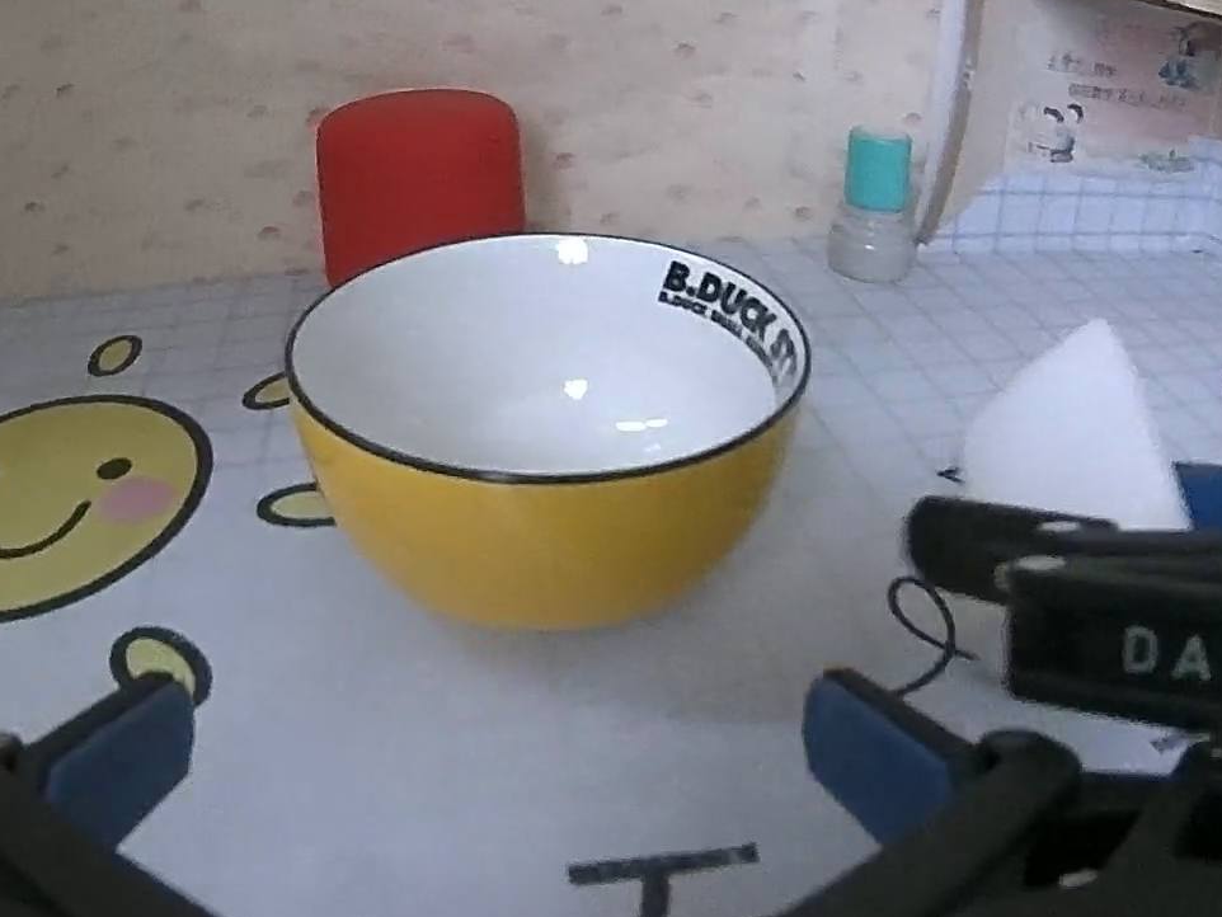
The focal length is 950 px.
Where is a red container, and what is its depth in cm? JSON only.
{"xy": [419, 182], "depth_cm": 31.3}
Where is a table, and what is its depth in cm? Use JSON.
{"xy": [478, 777], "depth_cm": 18.1}
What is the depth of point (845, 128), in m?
0.381
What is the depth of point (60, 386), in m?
0.325
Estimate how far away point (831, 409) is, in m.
0.287
